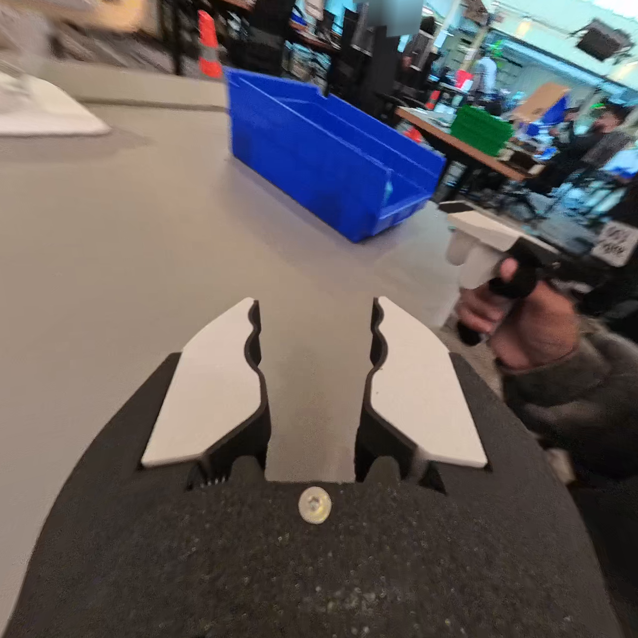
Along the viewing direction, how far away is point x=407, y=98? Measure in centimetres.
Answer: 199.8 cm
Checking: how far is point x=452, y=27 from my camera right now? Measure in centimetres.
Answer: 487.4 cm
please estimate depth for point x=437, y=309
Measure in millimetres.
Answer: 335 mm
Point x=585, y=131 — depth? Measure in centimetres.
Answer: 261.9 cm
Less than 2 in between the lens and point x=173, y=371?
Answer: no
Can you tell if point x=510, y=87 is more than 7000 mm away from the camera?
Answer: no
